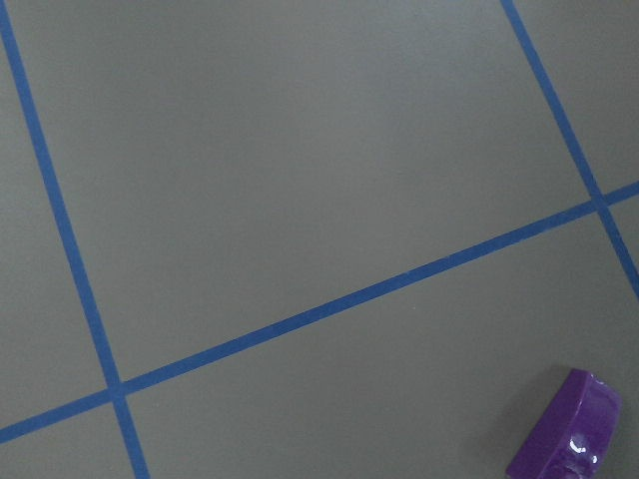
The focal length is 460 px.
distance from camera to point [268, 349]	13.7 in
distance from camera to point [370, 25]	15.3 in
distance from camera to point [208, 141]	14.5 in
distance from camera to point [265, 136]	14.6 in
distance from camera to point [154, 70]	14.8 in
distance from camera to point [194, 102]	14.7 in
